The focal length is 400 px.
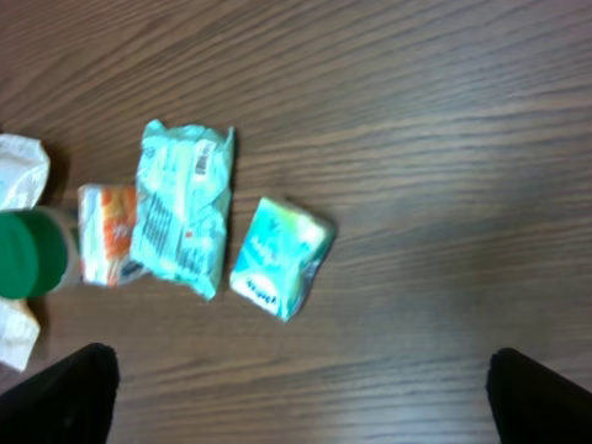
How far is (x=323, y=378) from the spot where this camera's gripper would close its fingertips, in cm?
22.5

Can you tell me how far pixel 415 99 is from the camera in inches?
10.18

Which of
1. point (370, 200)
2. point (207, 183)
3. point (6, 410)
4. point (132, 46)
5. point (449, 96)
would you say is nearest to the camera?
point (6, 410)

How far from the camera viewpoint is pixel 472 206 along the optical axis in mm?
251

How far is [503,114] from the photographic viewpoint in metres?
0.240

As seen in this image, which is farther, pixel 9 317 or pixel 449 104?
pixel 9 317

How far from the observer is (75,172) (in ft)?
1.228

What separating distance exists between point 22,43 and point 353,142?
336 mm

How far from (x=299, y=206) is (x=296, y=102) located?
0.075 m

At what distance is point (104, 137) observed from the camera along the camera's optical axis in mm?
358

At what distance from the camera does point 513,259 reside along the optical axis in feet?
0.805

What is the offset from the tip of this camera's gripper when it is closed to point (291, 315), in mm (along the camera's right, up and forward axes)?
(-6, -31, 189)

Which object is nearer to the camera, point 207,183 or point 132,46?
point 207,183

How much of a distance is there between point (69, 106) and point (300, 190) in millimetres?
237

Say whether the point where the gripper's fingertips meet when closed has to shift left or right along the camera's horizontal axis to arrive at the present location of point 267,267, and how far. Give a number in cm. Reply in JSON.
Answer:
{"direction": "left", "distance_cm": 2.3}

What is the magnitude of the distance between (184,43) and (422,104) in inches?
7.58

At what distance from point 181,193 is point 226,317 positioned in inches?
4.20

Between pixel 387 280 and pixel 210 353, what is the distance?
0.165 metres

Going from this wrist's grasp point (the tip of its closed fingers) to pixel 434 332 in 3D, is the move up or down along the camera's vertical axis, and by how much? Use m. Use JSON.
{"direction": "down", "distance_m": 0.041}

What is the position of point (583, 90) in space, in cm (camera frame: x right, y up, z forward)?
(16.7, 7.6, 22.3)

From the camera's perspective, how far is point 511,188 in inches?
9.53

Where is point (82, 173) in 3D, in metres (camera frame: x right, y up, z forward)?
(-0.195, 0.045, 0.371)

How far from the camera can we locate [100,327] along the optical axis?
38.3 cm

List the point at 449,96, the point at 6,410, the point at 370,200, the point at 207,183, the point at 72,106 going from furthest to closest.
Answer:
the point at 72,106, the point at 207,183, the point at 370,200, the point at 449,96, the point at 6,410

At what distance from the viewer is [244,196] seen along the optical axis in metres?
0.312

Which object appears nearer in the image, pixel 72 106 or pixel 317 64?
pixel 317 64

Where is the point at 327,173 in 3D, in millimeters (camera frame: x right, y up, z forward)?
(23, 35, 285)
